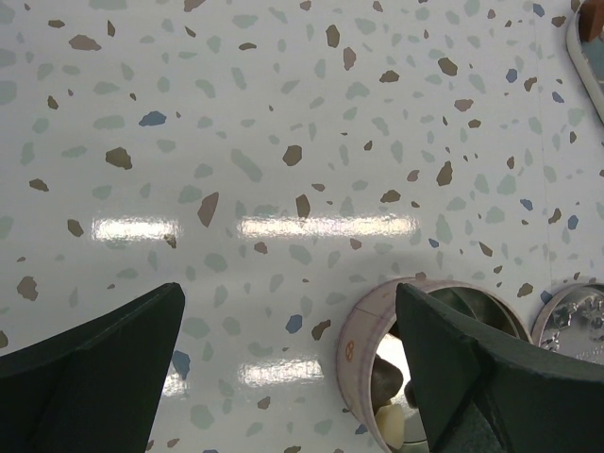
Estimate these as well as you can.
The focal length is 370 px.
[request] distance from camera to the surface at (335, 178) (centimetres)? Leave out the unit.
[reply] 30.6
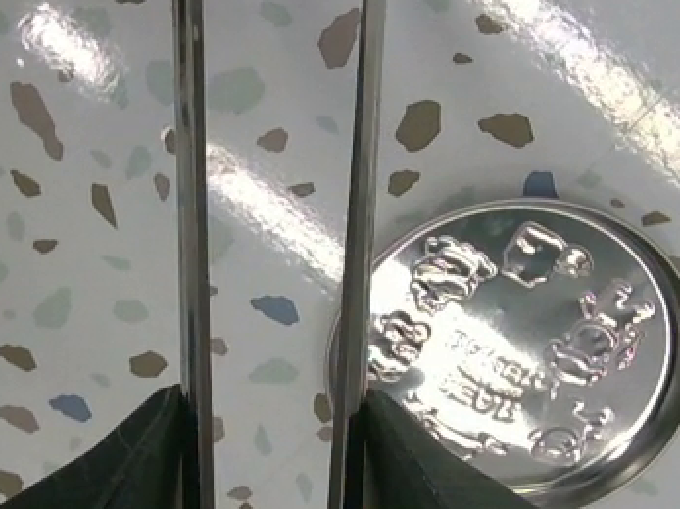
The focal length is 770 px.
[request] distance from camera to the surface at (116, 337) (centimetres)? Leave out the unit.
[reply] 31.1
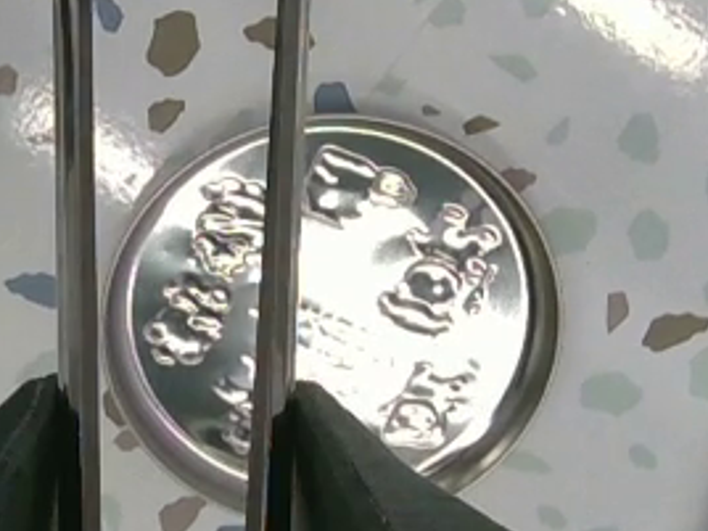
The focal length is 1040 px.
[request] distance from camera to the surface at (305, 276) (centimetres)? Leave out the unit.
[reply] 32.2
